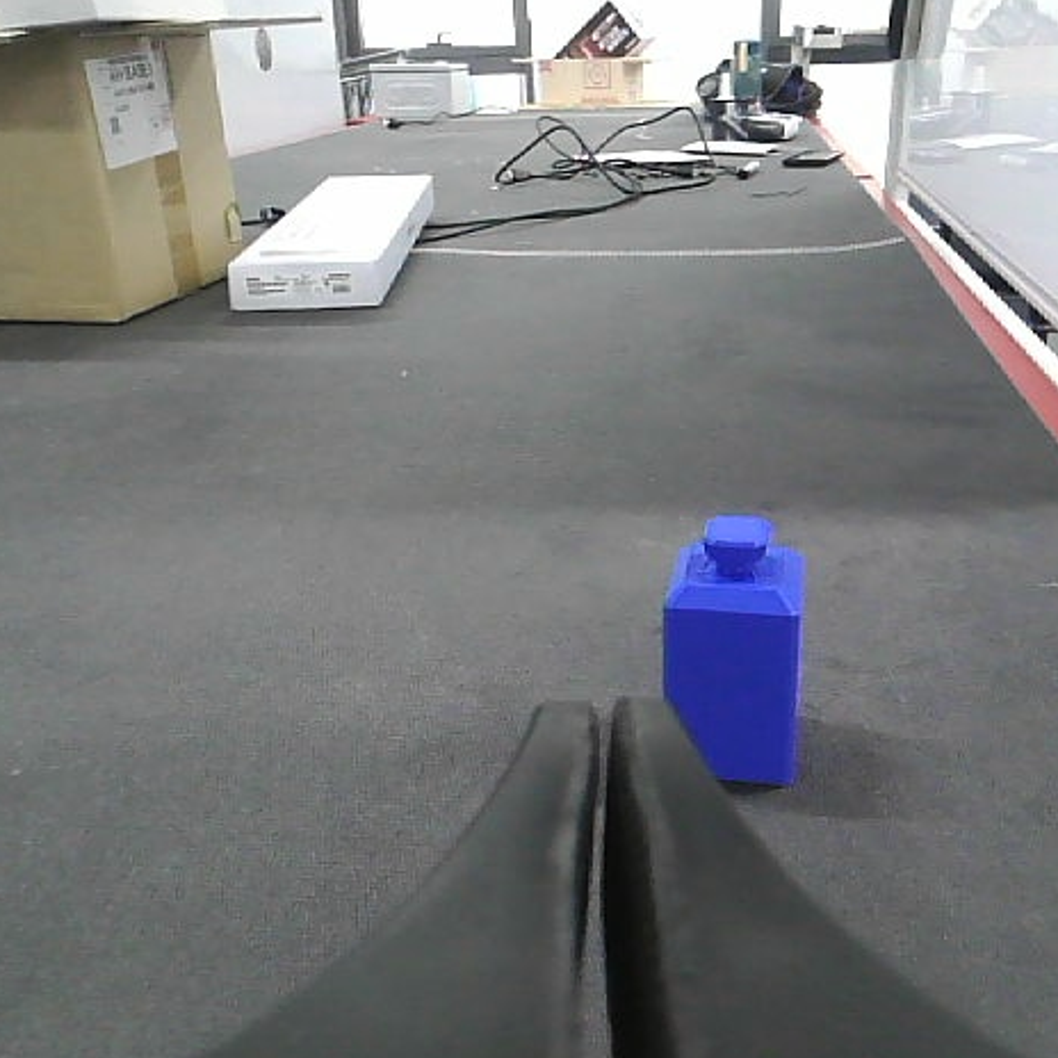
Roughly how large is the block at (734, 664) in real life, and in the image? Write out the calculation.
Actual size: about 9.4 cm
Edge pixels: (734, 516), (734, 780)
Size in the image = 780 - 516 = 264 px
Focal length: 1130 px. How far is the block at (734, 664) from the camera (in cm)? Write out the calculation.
Depth = focal length * actual size / size in the image = 1130 * 9.4 / 264 = 40.2 cm
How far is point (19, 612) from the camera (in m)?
0.53
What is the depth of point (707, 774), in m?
0.11
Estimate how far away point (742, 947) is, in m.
0.07
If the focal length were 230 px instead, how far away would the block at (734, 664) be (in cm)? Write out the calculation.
Depth = focal length * actual size / size in the image = 230 * 9.4 / 264 = 8.2 cm
